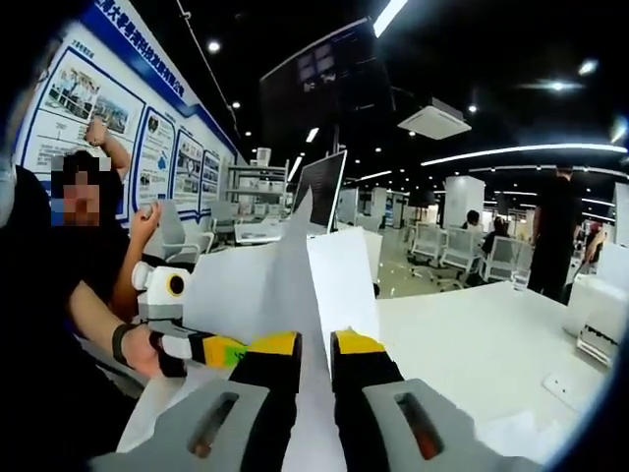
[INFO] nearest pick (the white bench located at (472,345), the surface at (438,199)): The white bench located at (472,345)
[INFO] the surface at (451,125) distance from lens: 223.3 centimeters
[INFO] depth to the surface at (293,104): 65.3 centimeters
